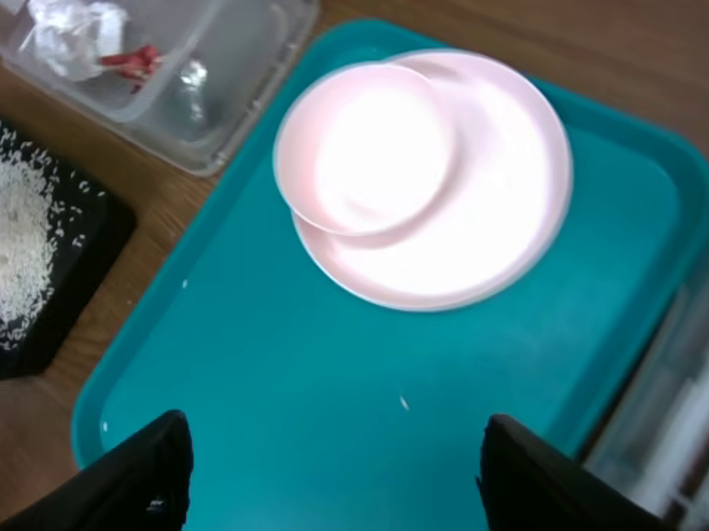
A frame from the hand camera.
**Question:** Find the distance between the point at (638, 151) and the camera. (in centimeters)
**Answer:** 30.9 centimeters

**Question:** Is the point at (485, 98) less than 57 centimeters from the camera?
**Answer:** yes

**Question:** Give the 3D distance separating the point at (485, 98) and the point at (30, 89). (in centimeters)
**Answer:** 45.6 centimeters

